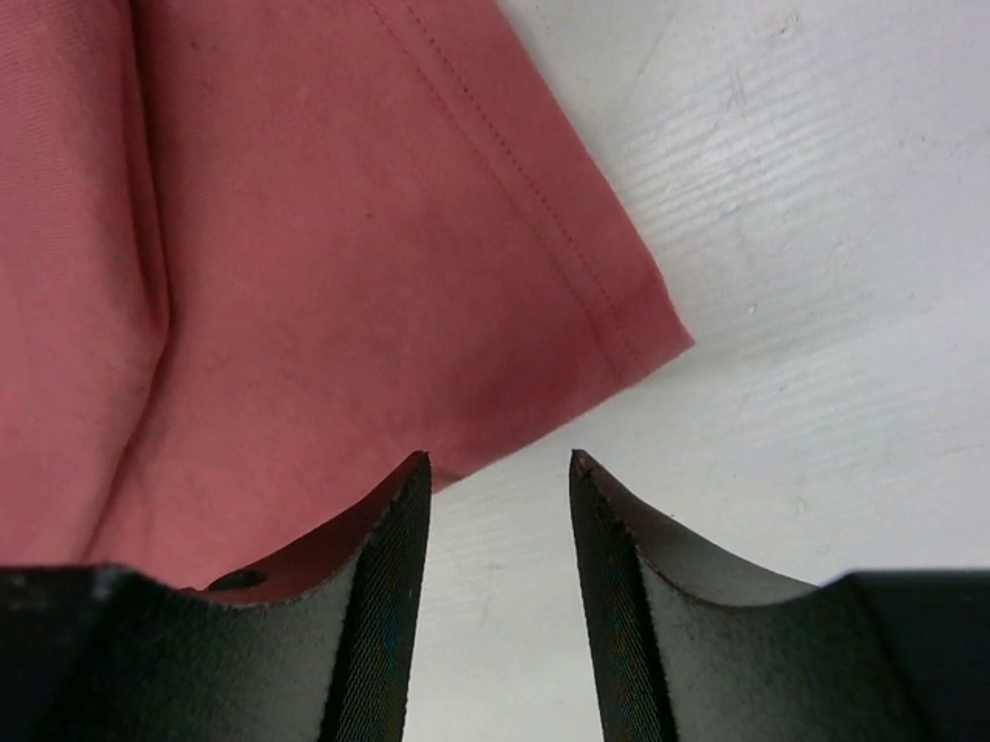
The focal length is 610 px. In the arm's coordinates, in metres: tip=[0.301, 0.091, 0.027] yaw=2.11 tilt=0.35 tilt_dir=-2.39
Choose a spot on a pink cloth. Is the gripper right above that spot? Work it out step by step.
Pink cloth: at (317, 243)
Where the gripper would land: (507, 411)
Error right in the picture ≈ -0.044 m
Error up in the picture ≈ 0.046 m
Picture right, in the arm's axes = (cos(yaw), sin(yaw)) = (cos(2.11), sin(2.11)) = (-0.513, 0.858)
Picture up, in the arm's axes = (-sin(yaw), cos(yaw)) = (-0.858, -0.513)
Move = error right × picture right + error up × picture up = -0.044 × (-0.513, 0.858) + 0.046 × (-0.858, -0.513) = (-0.017, -0.061) m
New position = tip + move = (0.301, 0.091) + (-0.017, -0.061) = (0.284, 0.030) m
Length of the move = √((-0.017)² + (-0.061)²) = 0.063 m
Lined up (within 0.02 m)? 0.063 ≥ 0.02, so no
